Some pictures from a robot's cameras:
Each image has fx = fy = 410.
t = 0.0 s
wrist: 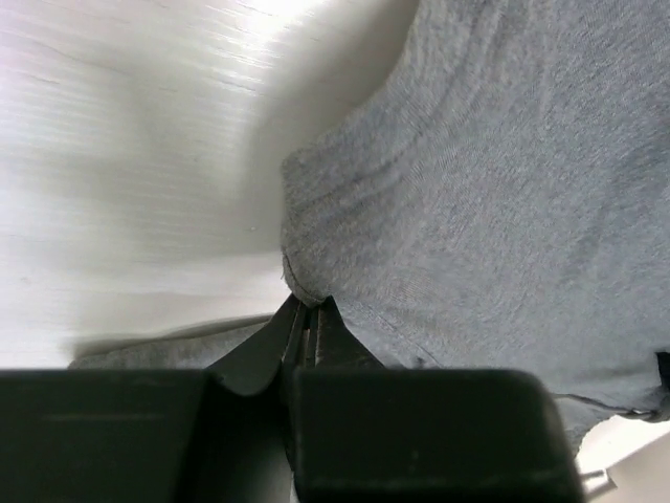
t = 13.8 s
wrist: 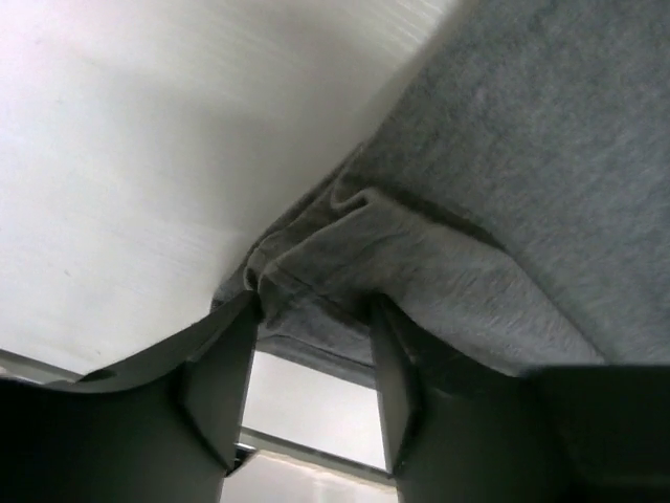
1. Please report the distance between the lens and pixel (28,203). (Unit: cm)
Approximately 17.9cm
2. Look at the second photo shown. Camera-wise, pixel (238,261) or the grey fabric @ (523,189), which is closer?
The grey fabric @ (523,189)
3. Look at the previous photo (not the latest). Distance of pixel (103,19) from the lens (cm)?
Approximately 10.2cm
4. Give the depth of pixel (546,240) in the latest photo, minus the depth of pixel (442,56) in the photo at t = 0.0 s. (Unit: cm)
2.3cm
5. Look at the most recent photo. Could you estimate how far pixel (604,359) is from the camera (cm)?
Approximately 18.5cm
